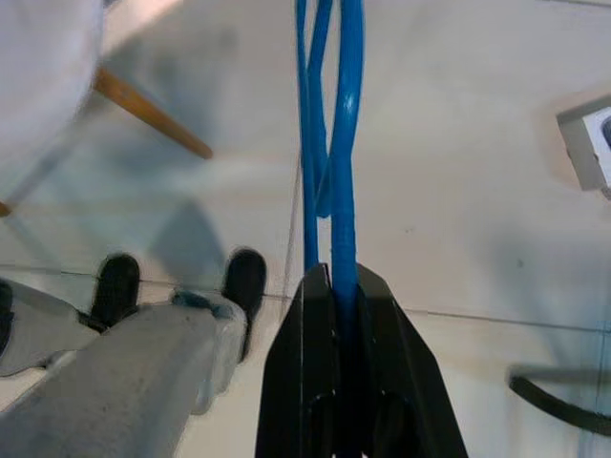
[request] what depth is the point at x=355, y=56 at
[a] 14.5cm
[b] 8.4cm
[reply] b
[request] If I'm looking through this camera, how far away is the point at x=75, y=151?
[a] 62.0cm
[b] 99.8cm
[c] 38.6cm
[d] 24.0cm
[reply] a
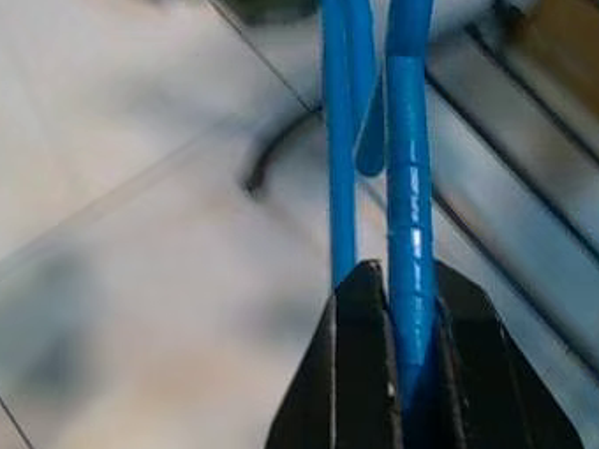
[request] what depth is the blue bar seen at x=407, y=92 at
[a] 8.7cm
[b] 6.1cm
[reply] a
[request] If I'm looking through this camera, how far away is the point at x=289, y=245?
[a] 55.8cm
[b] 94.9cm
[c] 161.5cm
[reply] b
